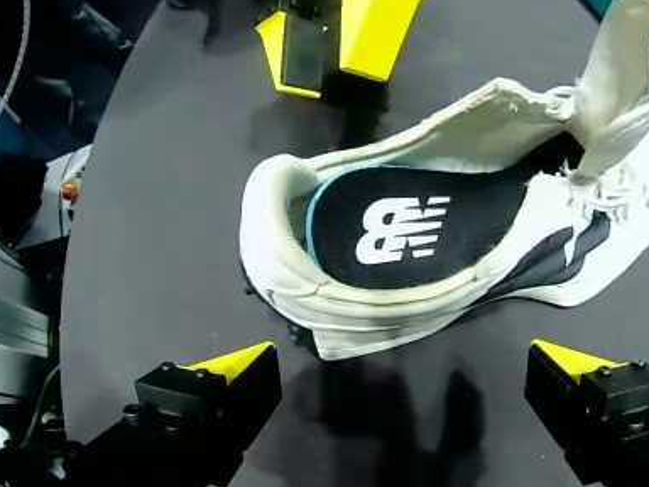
deeper of the spot at pixel column 264, row 54 and the spot at pixel column 296, row 14: spot at pixel column 264, row 54
deeper of the spot at pixel column 381, row 306 and the spot at pixel column 399, row 202: spot at pixel column 399, row 202
deeper of the spot at pixel column 327, row 423 and the spot at pixel column 188, row 180: spot at pixel column 188, row 180
distance camera to the spot at pixel column 523, row 39 (cm): 27.6
3D distance between the spot at pixel column 399, row 202 and the spot at pixel column 296, row 14 (cm): 9.7
line length the spot at pixel column 523, row 39 to the spot at pixel column 264, row 54 (cm): 26.2
